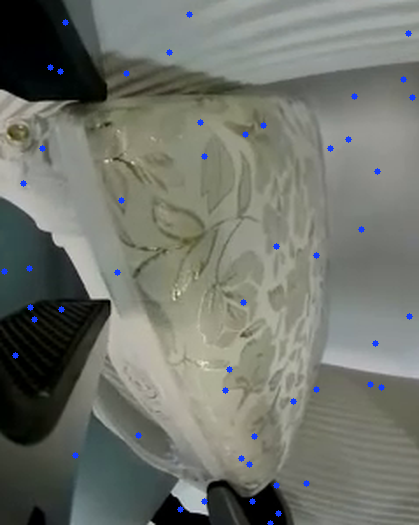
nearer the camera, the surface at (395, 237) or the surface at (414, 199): the surface at (414, 199)
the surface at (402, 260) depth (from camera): 47 cm
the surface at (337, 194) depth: 48 cm
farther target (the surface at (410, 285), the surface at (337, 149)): the surface at (410, 285)
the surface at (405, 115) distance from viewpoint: 32 cm
